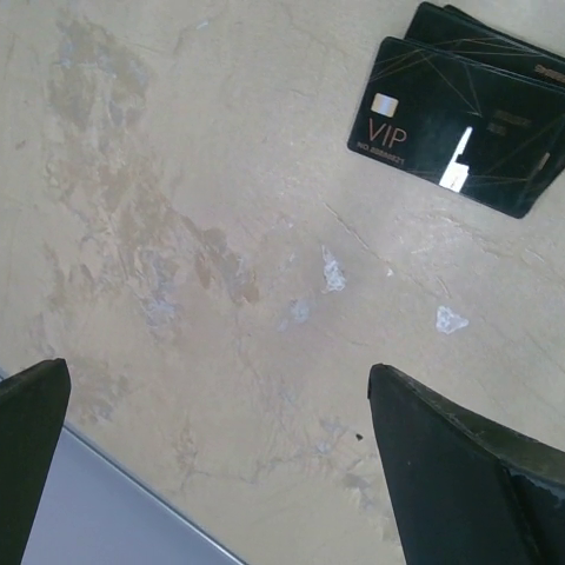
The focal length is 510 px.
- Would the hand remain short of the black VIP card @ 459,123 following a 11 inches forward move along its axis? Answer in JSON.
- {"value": false}
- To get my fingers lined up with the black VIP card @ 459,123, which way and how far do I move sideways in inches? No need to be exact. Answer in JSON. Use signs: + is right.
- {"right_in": 4}
